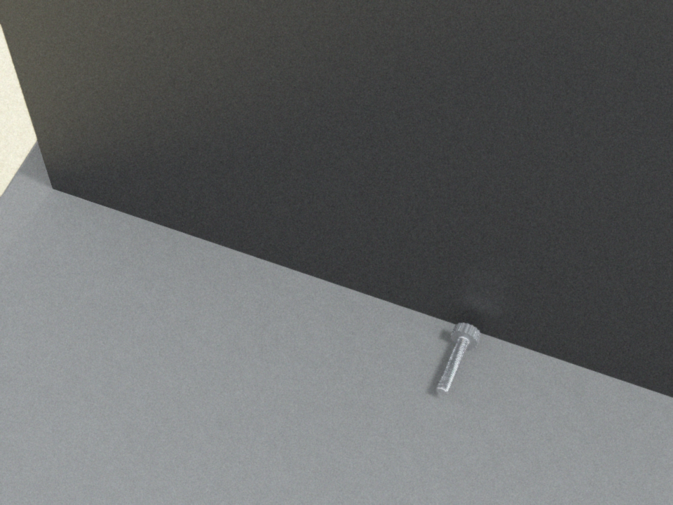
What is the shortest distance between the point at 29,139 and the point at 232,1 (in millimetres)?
1001

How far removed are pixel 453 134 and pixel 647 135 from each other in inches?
1.54

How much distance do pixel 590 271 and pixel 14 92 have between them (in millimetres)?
1084

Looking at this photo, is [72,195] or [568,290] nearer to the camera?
[568,290]

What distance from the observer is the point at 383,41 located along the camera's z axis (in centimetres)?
19.3

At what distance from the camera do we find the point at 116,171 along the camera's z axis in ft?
0.860

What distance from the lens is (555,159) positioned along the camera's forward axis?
19.9 centimetres

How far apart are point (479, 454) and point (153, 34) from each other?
0.122m

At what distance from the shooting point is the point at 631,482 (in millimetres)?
229

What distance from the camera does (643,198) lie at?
0.648ft

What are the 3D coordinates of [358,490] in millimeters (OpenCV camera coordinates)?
(5, 55, 227)

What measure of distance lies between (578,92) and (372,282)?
88 mm

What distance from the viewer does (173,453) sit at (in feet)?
0.761

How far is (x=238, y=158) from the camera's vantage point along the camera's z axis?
0.238 metres

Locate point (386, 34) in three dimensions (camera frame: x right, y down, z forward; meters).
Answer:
(0.010, -0.042, 0.191)

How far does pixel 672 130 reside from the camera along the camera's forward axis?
0.598ft

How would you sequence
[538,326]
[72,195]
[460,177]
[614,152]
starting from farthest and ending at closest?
[72,195] > [538,326] > [460,177] > [614,152]

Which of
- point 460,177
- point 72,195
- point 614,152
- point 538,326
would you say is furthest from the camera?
point 72,195

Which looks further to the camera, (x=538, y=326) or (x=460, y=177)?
(x=538, y=326)

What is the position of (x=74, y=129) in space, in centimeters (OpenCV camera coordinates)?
(-6.8, -3.2, 25.5)

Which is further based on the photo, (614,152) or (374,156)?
(374,156)

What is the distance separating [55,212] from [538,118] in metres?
0.145

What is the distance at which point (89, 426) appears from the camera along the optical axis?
9.28 inches
